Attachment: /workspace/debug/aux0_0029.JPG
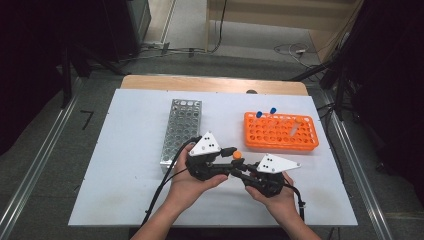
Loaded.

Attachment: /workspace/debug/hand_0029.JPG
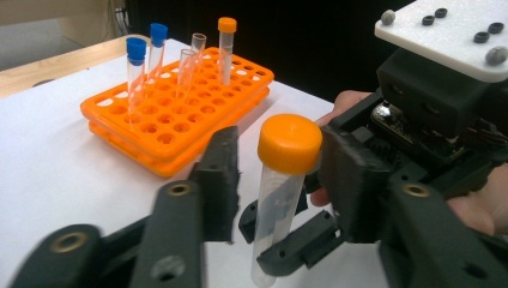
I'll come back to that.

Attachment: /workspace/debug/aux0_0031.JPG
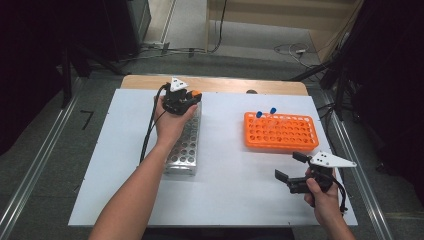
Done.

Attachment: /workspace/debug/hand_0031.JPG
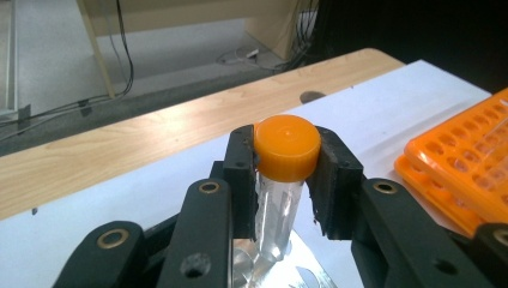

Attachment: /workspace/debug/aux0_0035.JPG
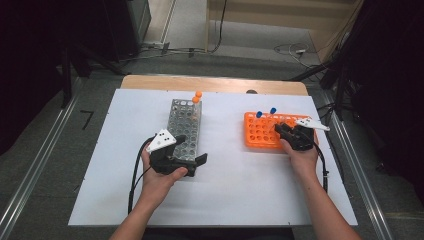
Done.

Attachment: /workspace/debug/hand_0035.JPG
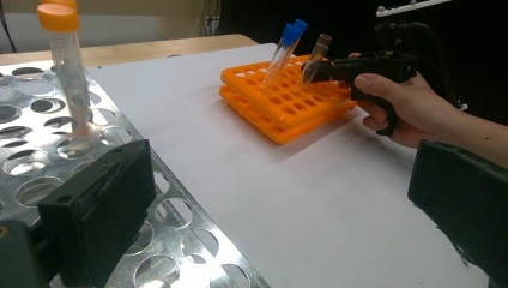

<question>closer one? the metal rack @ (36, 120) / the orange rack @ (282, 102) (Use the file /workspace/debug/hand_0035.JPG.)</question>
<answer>the metal rack</answer>
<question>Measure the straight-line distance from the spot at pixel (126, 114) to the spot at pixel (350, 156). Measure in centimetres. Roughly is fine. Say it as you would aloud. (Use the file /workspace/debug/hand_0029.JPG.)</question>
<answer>twenty-five centimetres</answer>
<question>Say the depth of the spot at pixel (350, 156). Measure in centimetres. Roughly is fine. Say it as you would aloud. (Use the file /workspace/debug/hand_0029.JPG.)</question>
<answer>eight centimetres</answer>
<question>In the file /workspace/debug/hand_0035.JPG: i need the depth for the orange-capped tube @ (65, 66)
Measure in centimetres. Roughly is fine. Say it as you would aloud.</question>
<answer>eighteen centimetres</answer>
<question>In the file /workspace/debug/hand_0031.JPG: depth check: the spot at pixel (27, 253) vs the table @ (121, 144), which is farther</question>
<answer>the table @ (121, 144)</answer>
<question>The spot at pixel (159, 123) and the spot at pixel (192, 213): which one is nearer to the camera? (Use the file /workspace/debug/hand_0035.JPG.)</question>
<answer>the spot at pixel (192, 213)</answer>
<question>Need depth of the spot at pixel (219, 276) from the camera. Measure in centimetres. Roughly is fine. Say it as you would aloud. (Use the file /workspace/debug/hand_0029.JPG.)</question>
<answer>twenty-two centimetres</answer>
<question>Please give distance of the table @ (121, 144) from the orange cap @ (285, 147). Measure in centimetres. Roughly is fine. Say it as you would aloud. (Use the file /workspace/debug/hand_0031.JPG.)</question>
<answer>twenty-seven centimetres</answer>
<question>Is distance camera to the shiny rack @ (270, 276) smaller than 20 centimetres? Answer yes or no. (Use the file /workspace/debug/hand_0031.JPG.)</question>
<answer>yes</answer>
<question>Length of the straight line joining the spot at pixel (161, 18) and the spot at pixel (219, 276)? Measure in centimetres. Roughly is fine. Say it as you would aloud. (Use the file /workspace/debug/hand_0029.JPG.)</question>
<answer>one hundred thirty-seven centimetres</answer>
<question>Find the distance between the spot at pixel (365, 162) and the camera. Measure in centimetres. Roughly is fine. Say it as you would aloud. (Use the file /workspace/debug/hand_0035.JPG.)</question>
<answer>thirty-five centimetres</answer>
